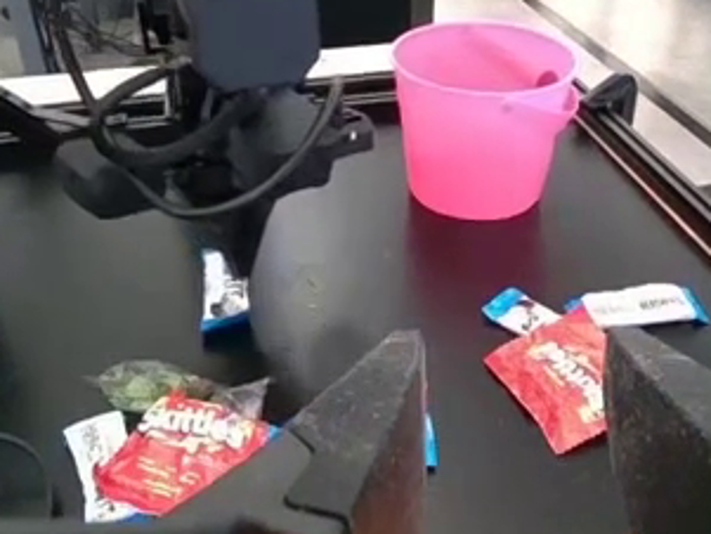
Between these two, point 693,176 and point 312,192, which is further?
point 693,176

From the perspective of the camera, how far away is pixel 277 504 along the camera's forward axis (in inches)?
2.47

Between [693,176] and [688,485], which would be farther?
[693,176]

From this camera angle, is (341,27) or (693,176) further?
(341,27)

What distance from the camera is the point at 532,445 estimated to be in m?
0.43

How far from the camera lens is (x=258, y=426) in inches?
16.31

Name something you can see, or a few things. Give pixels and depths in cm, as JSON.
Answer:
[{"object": "bar", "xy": [225, 291], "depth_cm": 52.5}, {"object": "pink cup", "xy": [483, 112], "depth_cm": 53.2}]

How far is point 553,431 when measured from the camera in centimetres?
42.8

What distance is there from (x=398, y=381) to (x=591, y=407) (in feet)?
1.22

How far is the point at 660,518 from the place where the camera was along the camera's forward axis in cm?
8.4

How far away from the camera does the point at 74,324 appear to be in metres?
0.52

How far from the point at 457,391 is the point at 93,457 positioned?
0.663 ft

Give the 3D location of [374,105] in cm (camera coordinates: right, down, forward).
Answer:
(2.0, -16.1, 76.3)

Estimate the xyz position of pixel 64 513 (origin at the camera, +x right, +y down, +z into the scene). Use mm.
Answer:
(-145, 124, 407)

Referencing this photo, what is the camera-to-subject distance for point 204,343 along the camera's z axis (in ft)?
1.65

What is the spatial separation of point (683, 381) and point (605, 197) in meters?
0.58

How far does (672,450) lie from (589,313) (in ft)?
1.42

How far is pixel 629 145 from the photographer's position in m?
0.67
